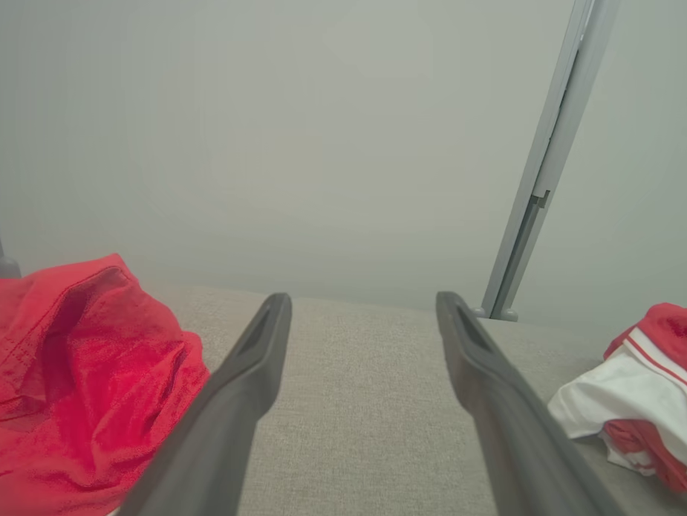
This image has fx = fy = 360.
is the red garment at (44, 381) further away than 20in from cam no
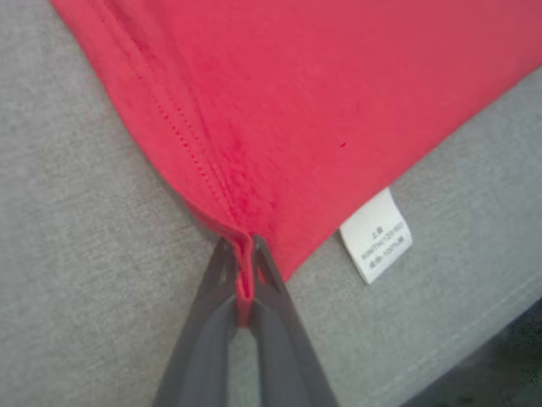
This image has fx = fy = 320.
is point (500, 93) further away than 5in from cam yes
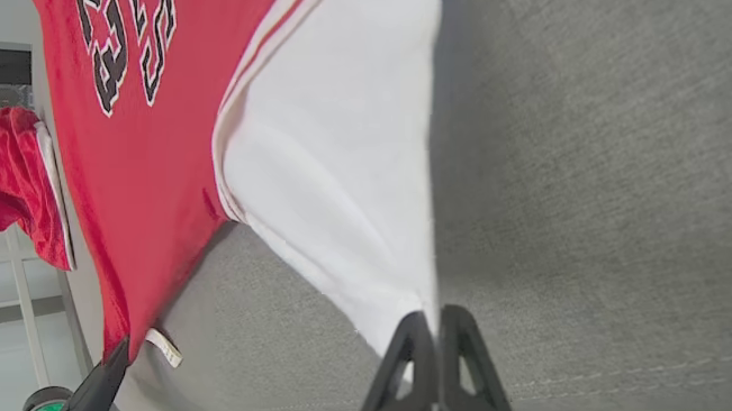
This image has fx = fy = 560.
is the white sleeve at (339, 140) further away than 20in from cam no
